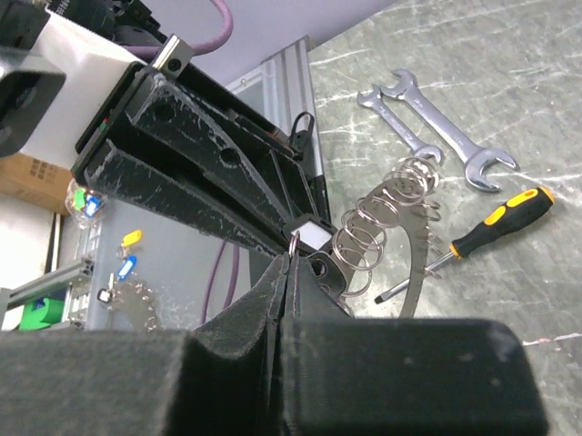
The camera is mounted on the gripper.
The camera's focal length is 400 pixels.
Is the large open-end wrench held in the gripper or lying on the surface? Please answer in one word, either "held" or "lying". Lying
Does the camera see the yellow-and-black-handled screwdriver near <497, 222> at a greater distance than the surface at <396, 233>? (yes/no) no
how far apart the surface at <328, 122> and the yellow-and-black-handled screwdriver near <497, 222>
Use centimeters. roughly 29 centimeters
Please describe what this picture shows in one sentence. The picture shows a close view of black robotic hardware above a grey marbled surface on which two wrenches, a screwdriver and a coiled metal wire are visible, with further small items in the background.
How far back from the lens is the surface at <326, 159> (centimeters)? roughly 54 centimeters
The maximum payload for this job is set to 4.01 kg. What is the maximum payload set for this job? 4.01 kg
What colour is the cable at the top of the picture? The cable is purple.
